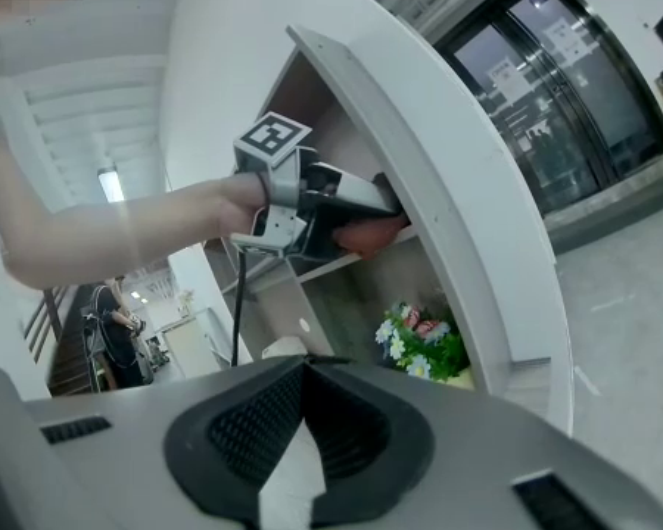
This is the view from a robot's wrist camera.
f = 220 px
### Which lies at a shorter distance from the camera: the spot at pixel (186, 231) or the spot at pixel (439, 367)?
The spot at pixel (186, 231) is in front.

### Let me know the depth of the cloth at (377, 233).
23.0 cm.

### Which one is closer to the lens, the spot at pixel (342, 354) or the spot at pixel (419, 164), in this image?
The spot at pixel (419, 164), I think.

### At what distance from the camera does the spot at pixel (360, 249) appear?
23.4 cm or so.

